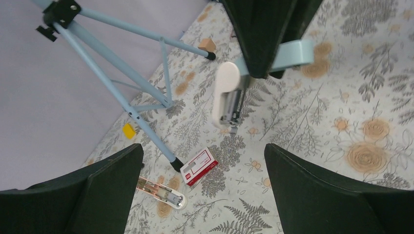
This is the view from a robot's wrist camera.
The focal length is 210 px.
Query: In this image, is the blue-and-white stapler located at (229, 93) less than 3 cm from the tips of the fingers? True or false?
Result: False
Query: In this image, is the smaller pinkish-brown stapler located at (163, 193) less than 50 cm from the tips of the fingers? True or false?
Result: True
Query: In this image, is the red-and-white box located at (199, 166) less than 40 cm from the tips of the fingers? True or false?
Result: True
